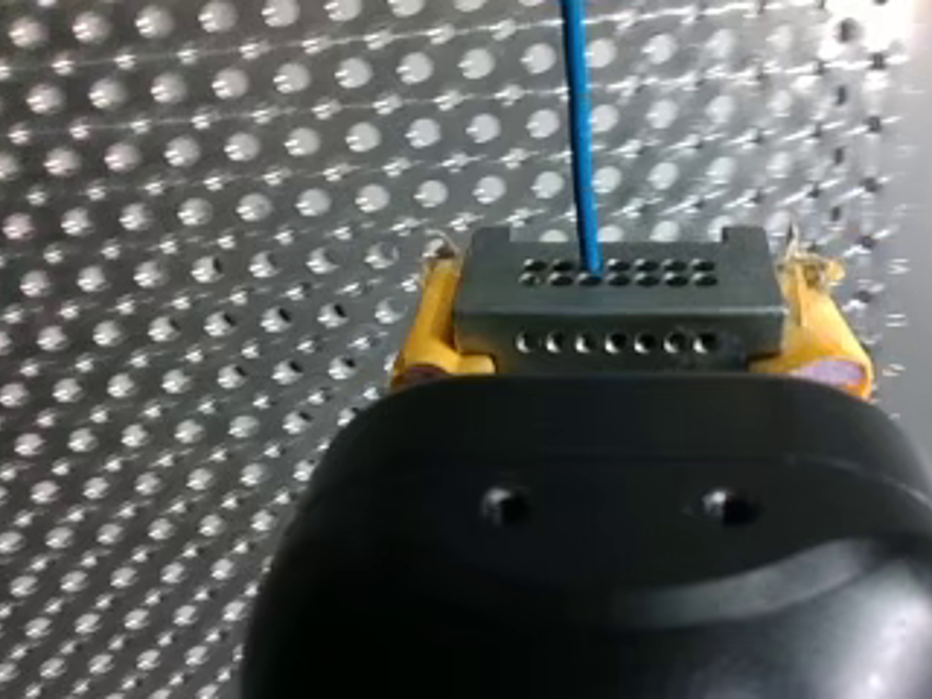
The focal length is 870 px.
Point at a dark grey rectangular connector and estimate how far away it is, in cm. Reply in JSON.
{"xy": [682, 310], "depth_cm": 12.5}
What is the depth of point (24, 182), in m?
0.294
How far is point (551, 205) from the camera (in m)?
0.303
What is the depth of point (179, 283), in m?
0.308
